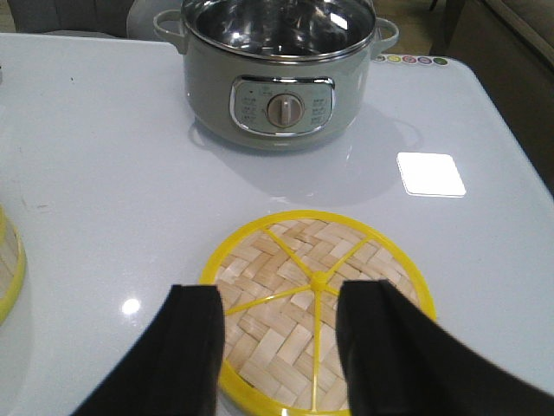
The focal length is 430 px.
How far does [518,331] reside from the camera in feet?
1.33

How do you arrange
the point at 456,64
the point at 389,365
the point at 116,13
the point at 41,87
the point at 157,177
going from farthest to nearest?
the point at 116,13, the point at 456,64, the point at 41,87, the point at 157,177, the point at 389,365

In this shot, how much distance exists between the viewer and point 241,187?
51.4 cm

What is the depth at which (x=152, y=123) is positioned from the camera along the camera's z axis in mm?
589

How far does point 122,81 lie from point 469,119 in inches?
20.86

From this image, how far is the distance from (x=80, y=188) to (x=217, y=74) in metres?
0.20

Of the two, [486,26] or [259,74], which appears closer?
[259,74]

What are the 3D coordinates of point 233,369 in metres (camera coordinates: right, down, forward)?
(-0.032, 0.134, 0.335)

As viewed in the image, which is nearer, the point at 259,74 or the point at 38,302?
the point at 38,302

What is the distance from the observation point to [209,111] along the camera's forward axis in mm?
523

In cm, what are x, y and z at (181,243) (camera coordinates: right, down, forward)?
(-9.8, 4.8, 45.1)

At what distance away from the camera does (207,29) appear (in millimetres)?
514

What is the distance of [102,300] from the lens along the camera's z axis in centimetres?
39.9

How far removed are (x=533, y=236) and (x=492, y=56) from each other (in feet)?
3.33

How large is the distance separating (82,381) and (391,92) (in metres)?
0.58

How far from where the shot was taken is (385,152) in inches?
22.84

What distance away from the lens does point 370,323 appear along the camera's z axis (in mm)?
98

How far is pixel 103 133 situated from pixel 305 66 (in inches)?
11.30

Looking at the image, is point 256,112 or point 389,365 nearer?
point 389,365

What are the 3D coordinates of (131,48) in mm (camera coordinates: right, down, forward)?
(-242, -253, 725)

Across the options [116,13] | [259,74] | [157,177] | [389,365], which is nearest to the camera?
[389,365]

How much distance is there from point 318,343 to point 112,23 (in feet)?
4.28

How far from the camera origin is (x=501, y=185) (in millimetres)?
548
